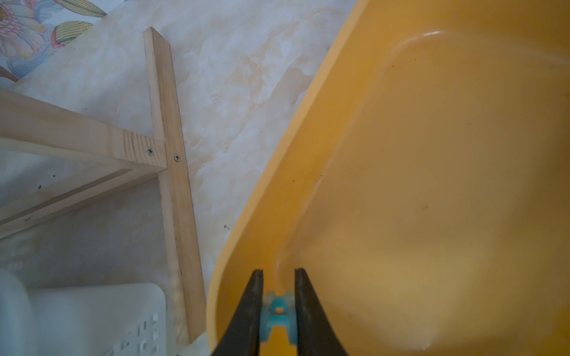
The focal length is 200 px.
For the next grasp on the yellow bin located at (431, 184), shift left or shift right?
right
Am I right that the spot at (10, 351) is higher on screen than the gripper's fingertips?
Nope.
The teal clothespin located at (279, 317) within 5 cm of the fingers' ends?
Yep.
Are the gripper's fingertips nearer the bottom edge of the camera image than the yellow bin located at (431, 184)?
Yep.
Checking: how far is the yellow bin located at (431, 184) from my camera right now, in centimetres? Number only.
12.7
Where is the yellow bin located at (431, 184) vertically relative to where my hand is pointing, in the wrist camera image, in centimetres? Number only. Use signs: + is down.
-2.4
